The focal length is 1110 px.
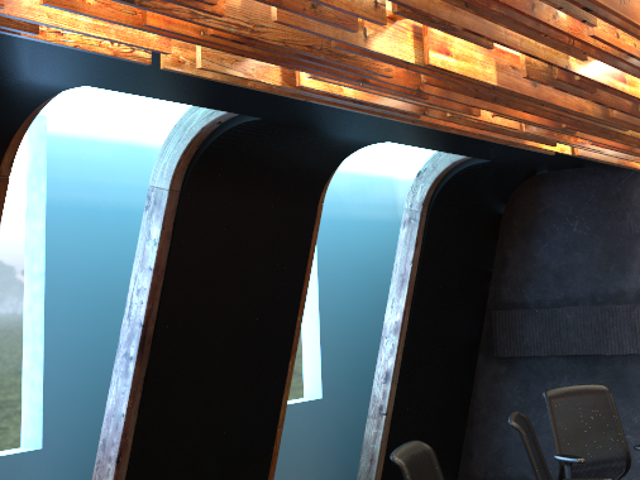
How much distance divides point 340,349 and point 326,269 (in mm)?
766

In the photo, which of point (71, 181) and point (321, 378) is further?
point (321, 378)

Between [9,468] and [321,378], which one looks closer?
[9,468]

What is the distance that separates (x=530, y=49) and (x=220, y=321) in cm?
372

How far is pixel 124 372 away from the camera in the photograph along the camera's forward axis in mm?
7276

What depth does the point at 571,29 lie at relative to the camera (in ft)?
14.4

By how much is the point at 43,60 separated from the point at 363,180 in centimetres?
657

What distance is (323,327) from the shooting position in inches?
417

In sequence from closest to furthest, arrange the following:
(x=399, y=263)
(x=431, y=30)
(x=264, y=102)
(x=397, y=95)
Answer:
(x=431, y=30) < (x=397, y=95) < (x=264, y=102) < (x=399, y=263)

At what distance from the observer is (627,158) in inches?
352

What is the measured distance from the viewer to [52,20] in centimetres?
393

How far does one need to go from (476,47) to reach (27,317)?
4082 mm

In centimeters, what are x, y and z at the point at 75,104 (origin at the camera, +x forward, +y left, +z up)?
(811, 178, 99)

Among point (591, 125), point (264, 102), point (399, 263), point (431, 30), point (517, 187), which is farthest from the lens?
point (517, 187)

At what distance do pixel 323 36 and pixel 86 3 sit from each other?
0.94 m

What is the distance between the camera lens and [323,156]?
26.6ft

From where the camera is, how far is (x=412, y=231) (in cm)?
990

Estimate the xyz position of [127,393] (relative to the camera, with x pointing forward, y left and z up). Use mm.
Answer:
(7257, 1197, -936)

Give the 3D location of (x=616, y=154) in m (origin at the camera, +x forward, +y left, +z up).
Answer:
(8.72, -2.35, 0.67)

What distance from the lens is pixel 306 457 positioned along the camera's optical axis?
33.6 feet

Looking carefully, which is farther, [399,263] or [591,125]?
[399,263]

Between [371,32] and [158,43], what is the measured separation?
2.86 ft

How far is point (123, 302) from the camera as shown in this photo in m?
8.44
